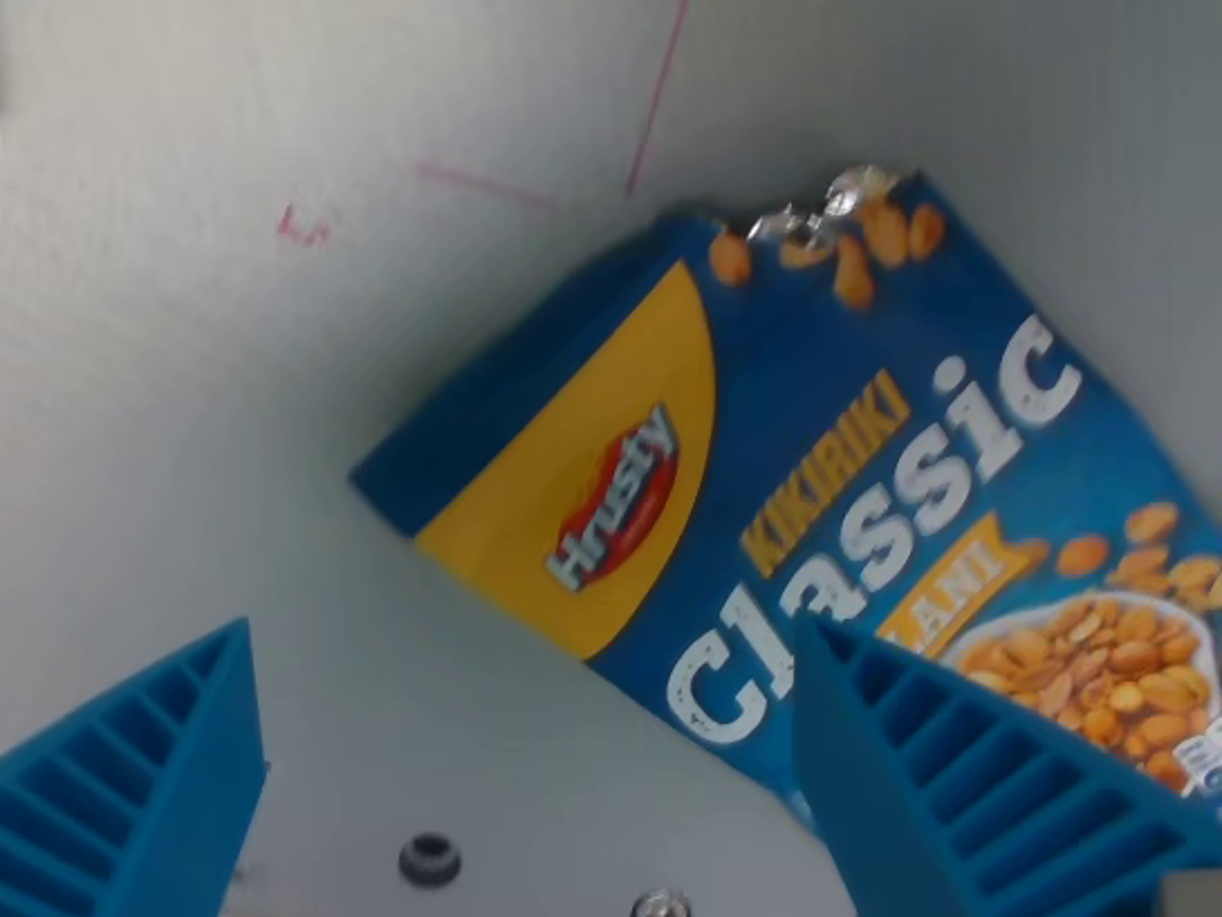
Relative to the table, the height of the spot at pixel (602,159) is 0.0 inches.
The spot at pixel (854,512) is 1.3 inches above the table.
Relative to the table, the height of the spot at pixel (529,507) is 1.3 inches.
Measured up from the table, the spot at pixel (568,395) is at 1.2 inches.
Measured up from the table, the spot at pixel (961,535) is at 1.4 inches.
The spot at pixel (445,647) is 0.0 inches above the table.
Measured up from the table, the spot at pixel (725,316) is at 1.1 inches.
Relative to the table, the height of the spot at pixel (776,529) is 1.2 inches.
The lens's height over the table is 13.0 inches.
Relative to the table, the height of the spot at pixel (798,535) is 1.2 inches.
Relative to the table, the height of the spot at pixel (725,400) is 1.2 inches.
